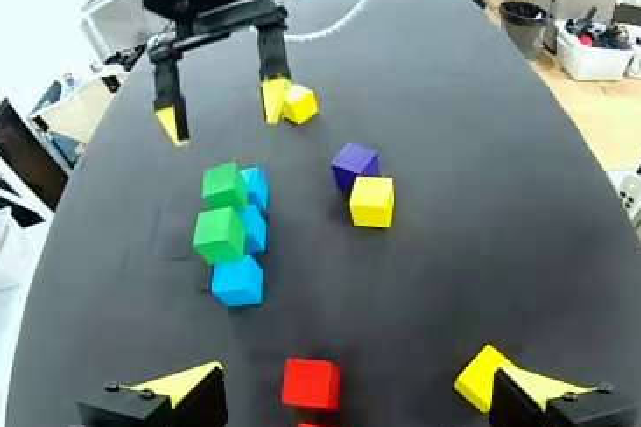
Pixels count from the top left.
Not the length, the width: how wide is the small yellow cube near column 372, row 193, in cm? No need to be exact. around 3 cm
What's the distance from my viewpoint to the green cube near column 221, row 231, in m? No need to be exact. around 0.25 m
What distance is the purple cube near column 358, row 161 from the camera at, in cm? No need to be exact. around 31 cm
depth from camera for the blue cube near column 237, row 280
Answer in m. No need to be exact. around 0.27 m
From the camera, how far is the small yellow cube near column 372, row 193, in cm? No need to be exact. around 29 cm
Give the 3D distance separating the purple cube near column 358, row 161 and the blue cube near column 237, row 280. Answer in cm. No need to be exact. around 14 cm
